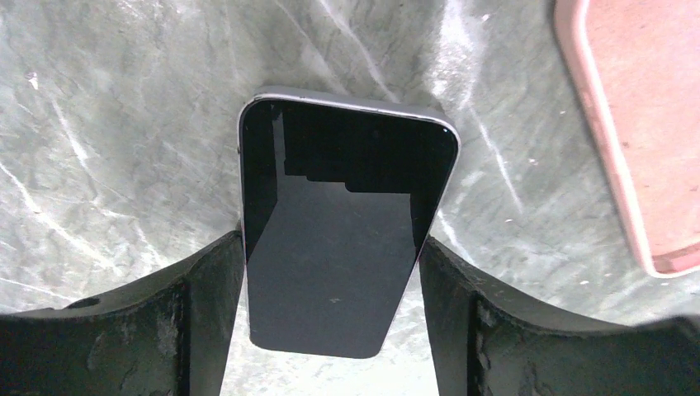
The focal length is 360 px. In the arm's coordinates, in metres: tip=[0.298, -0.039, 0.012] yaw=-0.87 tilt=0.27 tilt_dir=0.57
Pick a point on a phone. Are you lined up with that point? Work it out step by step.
Phone: at (348, 158)
Going straight down, the gripper lands at: (334, 242)
Offset right in the picture ≈ 0.006 m
Offset up in the picture ≈ 0.044 m
Picture right, in the arm's axes = (cos(yaw), sin(yaw)) = (cos(-0.87), sin(-0.87)) = (0.645, -0.764)
Picture up, in the arm's axes = (-sin(yaw), cos(yaw)) = (0.764, 0.645)
Move = offset right × picture right + offset up × picture up = 0.006 × (0.645, -0.764) + 0.044 × (0.764, 0.645) = (0.037, 0.024) m
Target = tip + move = (0.298, -0.039) + (0.037, 0.024) = (0.335, -0.015) m
Length of the move = √(0.037² + 0.024²) = 0.044 m
Lined up (within 0.02 m)? 0.044 ≥ 0.02, so no
